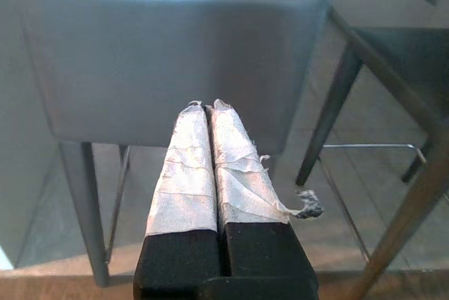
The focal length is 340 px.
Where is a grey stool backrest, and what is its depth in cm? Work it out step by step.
Pixel: (146, 43)
Edge pixels: (31, 56), (305, 68)
Size in the image = sqrt((305 - 31)^2 + (68 - 56)^2) = 274 px
Actual size: about 35.5 cm
Distance = focal length * actual size / size in the image = 340 * 35.5 / 274 = 44.1 cm
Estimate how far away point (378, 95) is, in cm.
157.8
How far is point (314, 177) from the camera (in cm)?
120.6
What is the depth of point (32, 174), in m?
1.054
